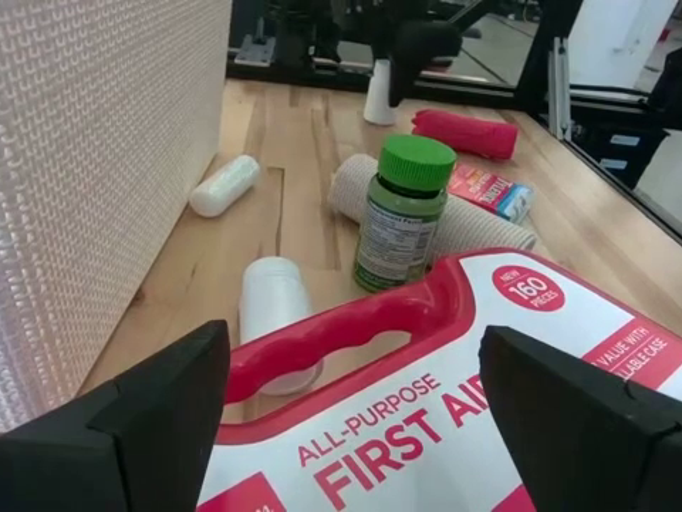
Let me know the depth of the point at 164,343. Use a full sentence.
The depth of the point at 164,343 is 29.3 cm.

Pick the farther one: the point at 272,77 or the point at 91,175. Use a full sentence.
Given the point at 272,77 and the point at 91,175, the farther one from the lens is the point at 272,77.

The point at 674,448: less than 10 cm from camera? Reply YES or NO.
YES

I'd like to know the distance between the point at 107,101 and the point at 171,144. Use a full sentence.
The segment joining the point at 107,101 and the point at 171,144 has a length of 12.7 cm.

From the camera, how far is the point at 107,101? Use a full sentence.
The depth of the point at 107,101 is 21.3 cm.

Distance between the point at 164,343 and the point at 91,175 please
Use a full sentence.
Taking depth into account, the point at 164,343 and the point at 91,175 are 12.7 cm apart.

